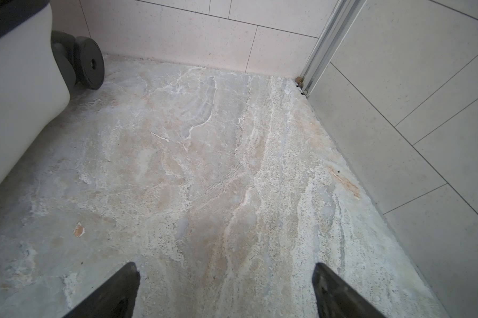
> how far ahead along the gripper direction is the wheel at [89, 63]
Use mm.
Roughly 213 mm ahead of the tips.
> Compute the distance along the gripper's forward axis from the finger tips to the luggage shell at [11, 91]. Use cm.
Something like 8.7 cm.
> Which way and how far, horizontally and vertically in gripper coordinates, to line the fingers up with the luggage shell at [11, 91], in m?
Move 0.157 m left and 0.078 m up.
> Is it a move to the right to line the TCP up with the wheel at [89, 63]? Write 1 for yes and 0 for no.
0
